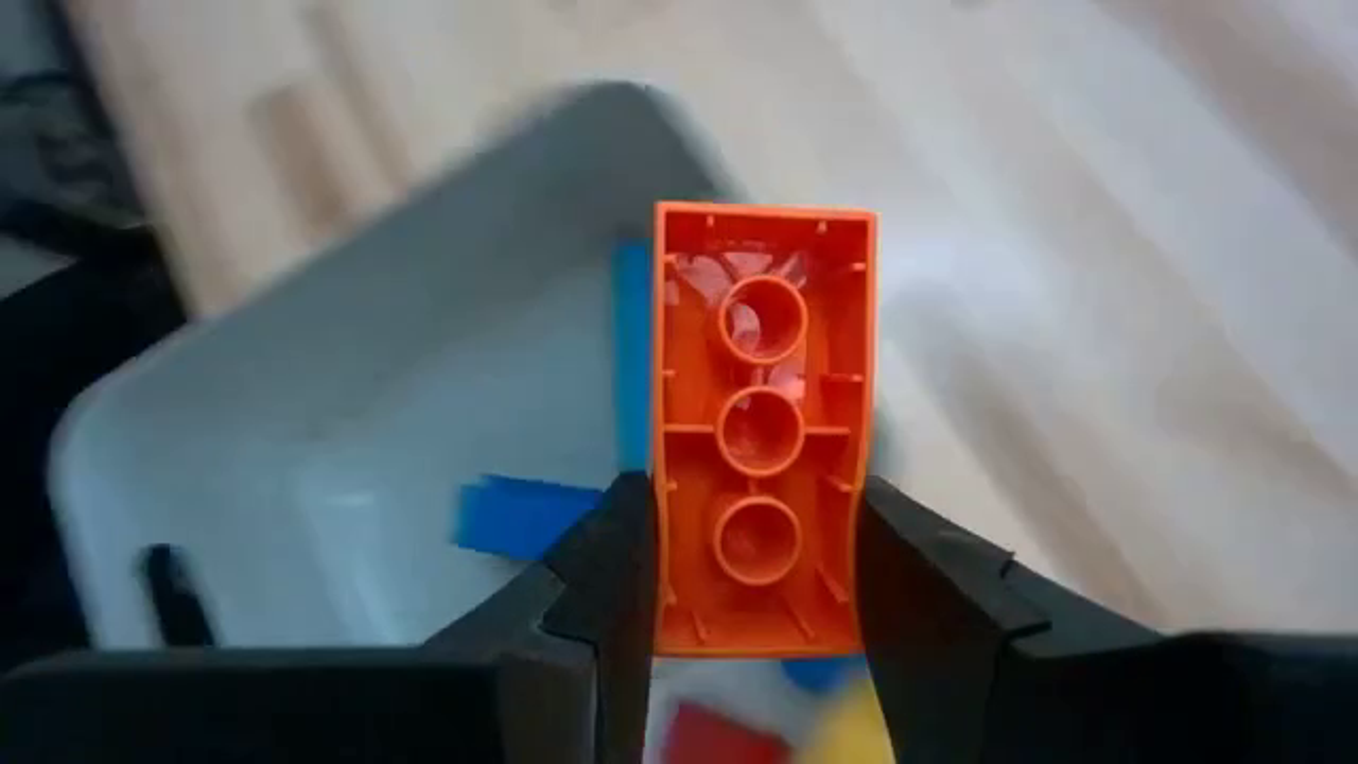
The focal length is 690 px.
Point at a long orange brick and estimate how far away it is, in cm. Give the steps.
Location: (760, 425)
Opposite edges: (763, 206), (763, 656)
Size in pixels = 656 - 206 = 450 px
Physical size: about 6.3 cm
Distance = focal length * physical size / size in pixels = 690 * 6.3 / 450 = 9.7 cm
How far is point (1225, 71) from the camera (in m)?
0.230
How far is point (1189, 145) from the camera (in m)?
0.228
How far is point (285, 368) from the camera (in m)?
0.215
